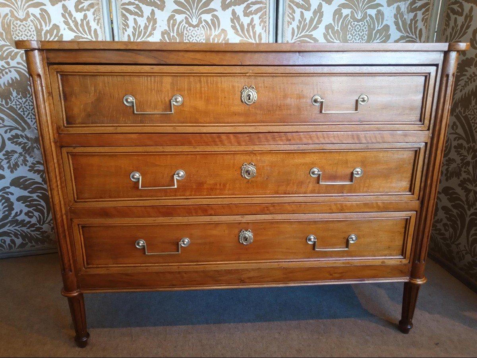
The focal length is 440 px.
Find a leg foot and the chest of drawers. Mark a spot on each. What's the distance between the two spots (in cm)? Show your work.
Leg foot: pixel (78, 317), depth: about 133.9 cm
Chest of drawers: pixel (240, 161), depth: about 123.0 cm
Gap in the image plane: about 68.8 cm
Depth gap = 133.9 - 123.0 = 10.9 cm
Total distance = sqrt(gap in the image plane^2 + depth gap^2) = sqrt(68.8^2 + 10.9^2) = 69.7 cm
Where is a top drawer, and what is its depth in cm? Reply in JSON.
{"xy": [227, 99], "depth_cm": 118.4}
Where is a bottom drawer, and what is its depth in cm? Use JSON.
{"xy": [245, 238], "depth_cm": 128.5}
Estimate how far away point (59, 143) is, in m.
1.18
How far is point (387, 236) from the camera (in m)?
1.31
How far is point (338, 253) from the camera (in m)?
1.32
